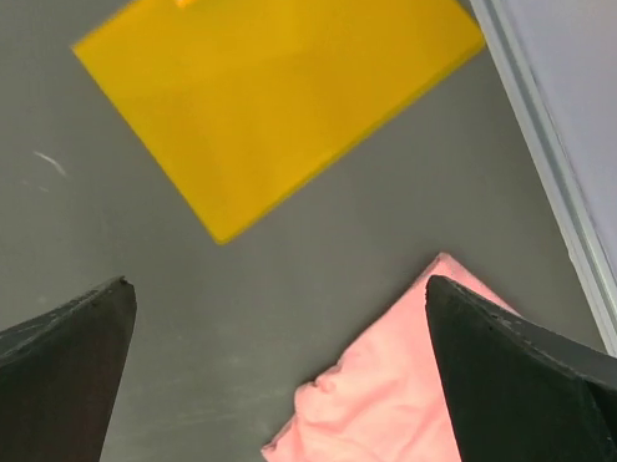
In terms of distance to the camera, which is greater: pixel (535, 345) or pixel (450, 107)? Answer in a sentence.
Checking pixel (535, 345) against pixel (450, 107), the farther from the camera turns out to be pixel (450, 107).
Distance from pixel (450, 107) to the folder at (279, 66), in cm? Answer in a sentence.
distance from the folder at (279, 66) to pixel (450, 107) is roughly 16.8 cm
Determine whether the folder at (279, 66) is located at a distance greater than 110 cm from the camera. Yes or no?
No
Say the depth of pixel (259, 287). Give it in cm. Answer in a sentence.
The depth of pixel (259, 287) is 44.9 cm.
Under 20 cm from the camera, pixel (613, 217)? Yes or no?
No
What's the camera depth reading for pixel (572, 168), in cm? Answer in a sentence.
Measured from the camera, pixel (572, 168) is 44.7 cm away.
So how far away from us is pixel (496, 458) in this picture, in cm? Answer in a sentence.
The range from the camera to pixel (496, 458) is 10.2 cm.
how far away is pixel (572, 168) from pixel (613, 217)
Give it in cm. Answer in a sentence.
From pixel (613, 217) to pixel (572, 168) it is 5.9 cm.
